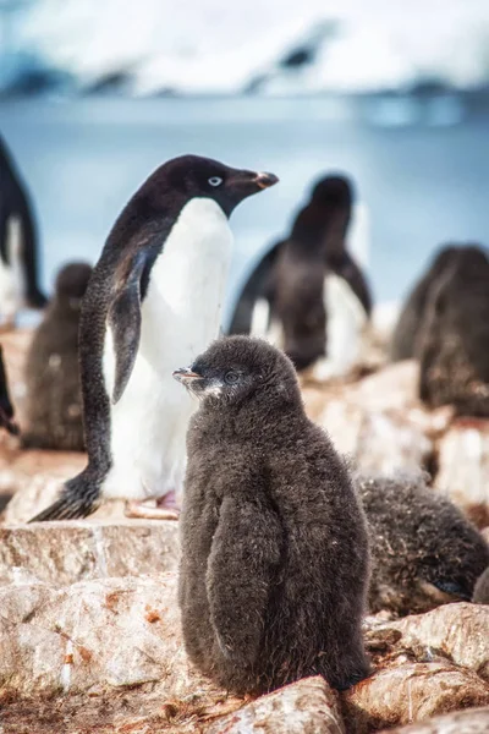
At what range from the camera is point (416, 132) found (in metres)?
38.6

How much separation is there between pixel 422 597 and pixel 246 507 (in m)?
2.79

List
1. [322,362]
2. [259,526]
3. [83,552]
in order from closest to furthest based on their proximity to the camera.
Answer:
[259,526] < [83,552] < [322,362]

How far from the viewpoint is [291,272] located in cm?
2259

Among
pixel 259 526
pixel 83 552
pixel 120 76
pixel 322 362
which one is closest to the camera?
pixel 259 526

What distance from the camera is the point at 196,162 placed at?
9820 mm

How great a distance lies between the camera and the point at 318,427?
20.7ft

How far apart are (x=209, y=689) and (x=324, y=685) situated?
2.15ft

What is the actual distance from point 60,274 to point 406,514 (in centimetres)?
726

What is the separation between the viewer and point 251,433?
6.07 m

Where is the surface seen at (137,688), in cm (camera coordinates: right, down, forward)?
(-29, 86, 668)

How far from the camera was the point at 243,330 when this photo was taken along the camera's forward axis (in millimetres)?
24406

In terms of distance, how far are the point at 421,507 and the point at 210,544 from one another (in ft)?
9.06

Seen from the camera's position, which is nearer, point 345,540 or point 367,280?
point 345,540

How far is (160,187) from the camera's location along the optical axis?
9742mm

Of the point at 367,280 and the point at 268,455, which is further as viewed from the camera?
the point at 367,280

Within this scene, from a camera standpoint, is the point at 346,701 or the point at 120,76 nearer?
the point at 346,701

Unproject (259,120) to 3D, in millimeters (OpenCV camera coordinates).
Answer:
(218, -3511, 35437)

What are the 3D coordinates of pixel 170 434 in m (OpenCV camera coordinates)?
(-0.29, 0.26, 9.71)

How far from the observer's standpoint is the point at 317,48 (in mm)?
35250

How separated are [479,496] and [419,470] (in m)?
5.09

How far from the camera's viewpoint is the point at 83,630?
6.94 metres

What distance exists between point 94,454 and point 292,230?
13.2 m
